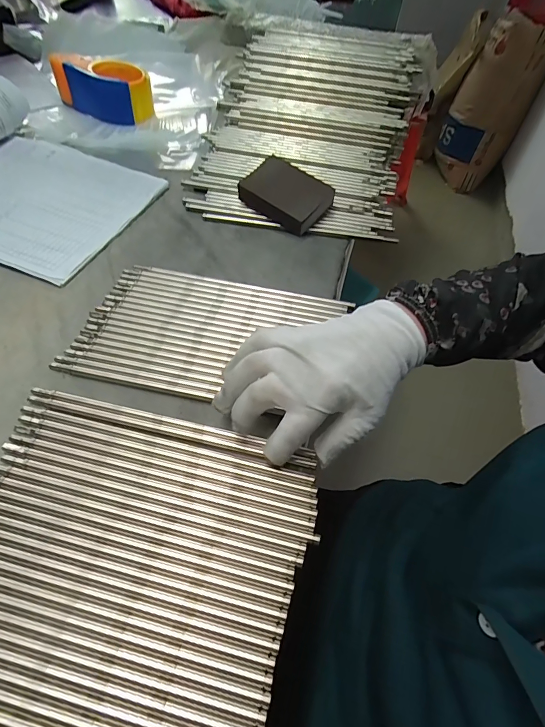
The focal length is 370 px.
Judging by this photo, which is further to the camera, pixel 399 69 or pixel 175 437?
pixel 399 69

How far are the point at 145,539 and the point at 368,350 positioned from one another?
0.197 meters

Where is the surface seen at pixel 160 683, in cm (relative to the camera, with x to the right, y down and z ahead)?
(-6.3, 17.9, 20.9)

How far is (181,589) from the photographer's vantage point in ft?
0.768

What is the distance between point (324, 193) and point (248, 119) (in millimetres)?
202

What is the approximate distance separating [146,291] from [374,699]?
39.5 cm

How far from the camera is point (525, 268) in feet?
0.955

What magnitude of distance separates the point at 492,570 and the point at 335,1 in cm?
140.6

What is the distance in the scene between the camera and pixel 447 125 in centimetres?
208.9

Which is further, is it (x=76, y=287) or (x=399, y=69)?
(x=399, y=69)

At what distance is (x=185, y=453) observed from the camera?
0.284m

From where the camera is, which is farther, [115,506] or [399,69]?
[399,69]

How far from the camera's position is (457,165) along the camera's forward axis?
6.666ft

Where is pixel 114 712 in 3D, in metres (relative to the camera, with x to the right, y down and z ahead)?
(-0.085, 0.188, 0.201)

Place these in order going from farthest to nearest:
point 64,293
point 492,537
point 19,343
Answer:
1. point 64,293
2. point 19,343
3. point 492,537

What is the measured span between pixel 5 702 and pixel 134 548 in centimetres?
9.3

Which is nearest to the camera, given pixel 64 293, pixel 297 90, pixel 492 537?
pixel 492 537

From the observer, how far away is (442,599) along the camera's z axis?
0.224m

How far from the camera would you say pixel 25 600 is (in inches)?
9.02

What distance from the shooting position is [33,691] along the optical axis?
205 millimetres

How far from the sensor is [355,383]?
250 millimetres

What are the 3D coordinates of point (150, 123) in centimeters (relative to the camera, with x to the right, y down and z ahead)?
(-19.8, -38.9, 60.7)

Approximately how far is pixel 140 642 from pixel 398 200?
7.119ft
